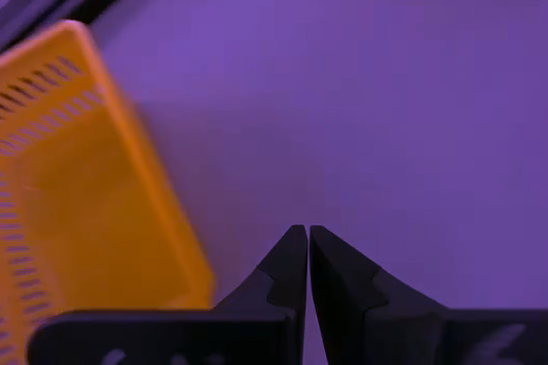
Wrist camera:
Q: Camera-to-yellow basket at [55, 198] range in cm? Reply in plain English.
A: The depth is 19.9 centimetres.
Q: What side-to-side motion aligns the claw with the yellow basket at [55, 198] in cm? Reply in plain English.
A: 14.2 centimetres left, approximately.
